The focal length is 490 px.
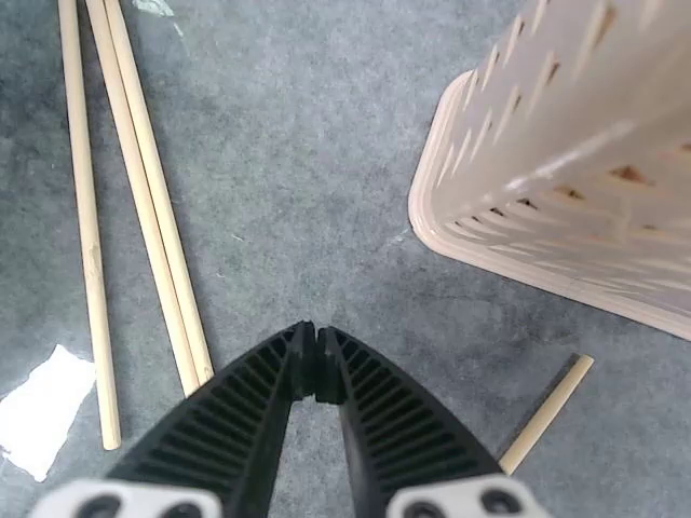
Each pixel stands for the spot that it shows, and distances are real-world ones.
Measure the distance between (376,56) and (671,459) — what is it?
190 millimetres

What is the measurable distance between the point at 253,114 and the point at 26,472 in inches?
5.85

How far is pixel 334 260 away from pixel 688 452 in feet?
0.509

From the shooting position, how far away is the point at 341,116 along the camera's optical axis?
0.184 m

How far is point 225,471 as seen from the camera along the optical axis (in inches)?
3.27

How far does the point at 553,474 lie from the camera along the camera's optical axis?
0.183m

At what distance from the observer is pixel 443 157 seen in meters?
0.174

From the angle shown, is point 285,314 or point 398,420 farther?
point 285,314

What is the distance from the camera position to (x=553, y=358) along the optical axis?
185mm

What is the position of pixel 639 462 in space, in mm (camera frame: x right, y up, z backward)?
(113, -78, -186)

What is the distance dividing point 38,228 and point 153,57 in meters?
0.074

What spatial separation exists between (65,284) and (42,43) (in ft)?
0.287

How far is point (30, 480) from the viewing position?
16.9 centimetres

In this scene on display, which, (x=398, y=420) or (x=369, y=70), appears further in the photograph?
(x=369, y=70)

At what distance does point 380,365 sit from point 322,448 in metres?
0.079

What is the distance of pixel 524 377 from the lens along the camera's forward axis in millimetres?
184

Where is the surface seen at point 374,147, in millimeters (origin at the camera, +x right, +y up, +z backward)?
(12, 41, -184)

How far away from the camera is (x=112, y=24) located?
0.177 meters

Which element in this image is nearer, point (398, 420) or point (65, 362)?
point (398, 420)

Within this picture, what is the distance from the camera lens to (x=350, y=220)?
0.182 meters

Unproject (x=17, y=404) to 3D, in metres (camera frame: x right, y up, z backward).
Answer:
(-0.112, -0.051, -0.170)
